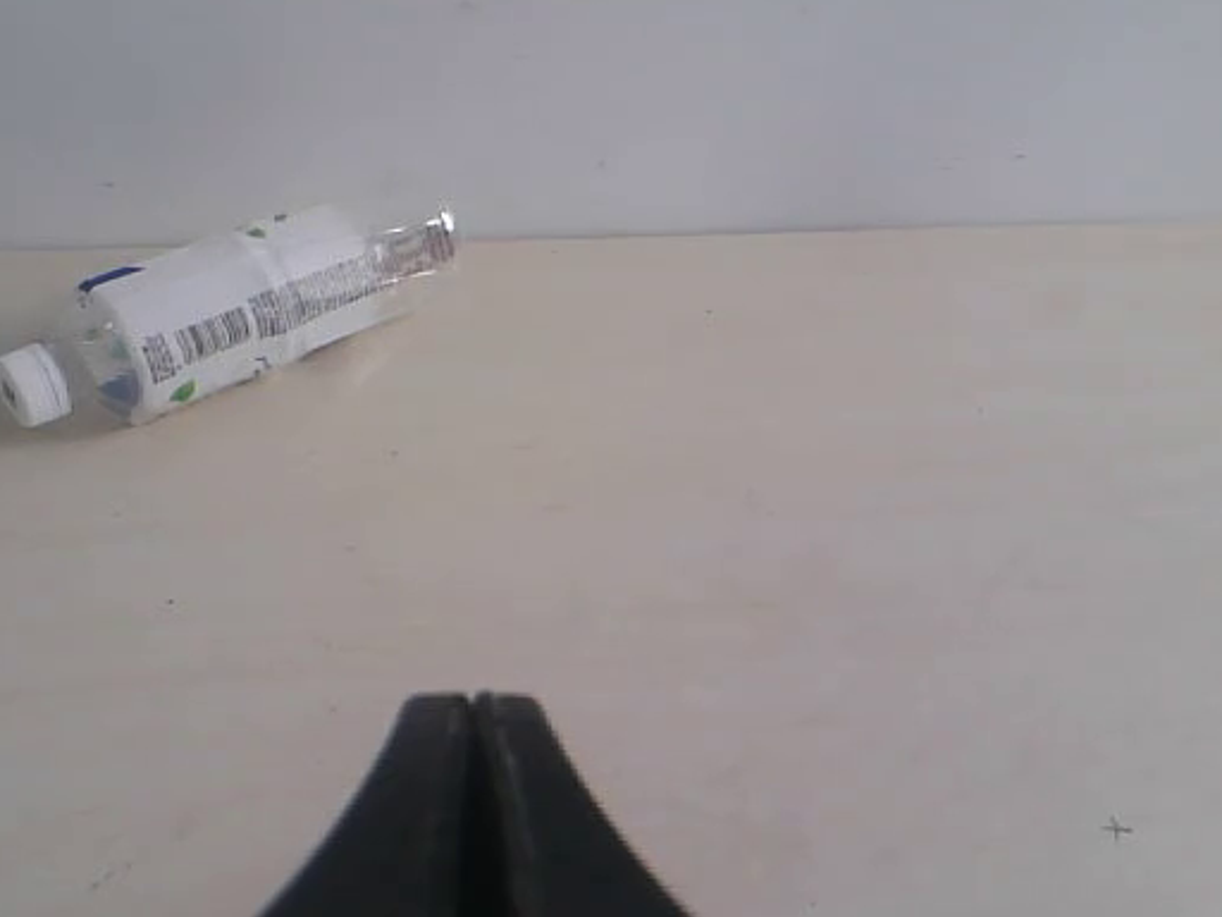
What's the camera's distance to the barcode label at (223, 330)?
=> roughly 48 centimeters
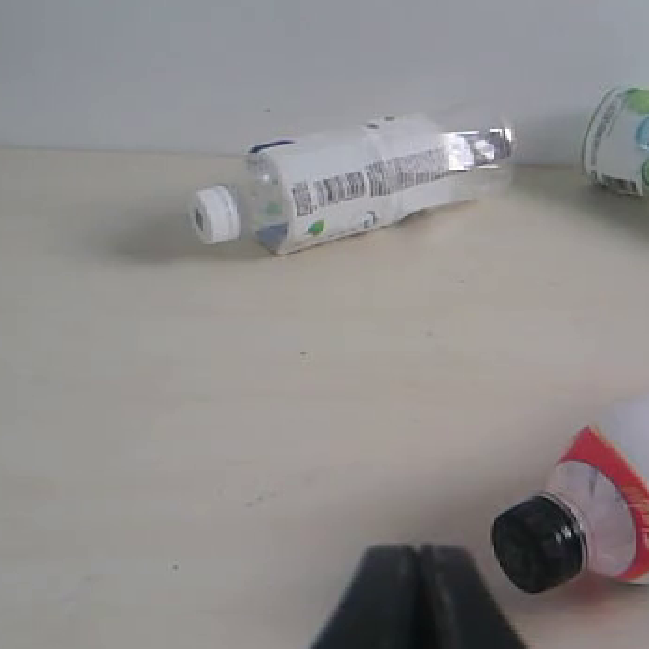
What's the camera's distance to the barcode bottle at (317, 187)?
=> roughly 52 centimeters
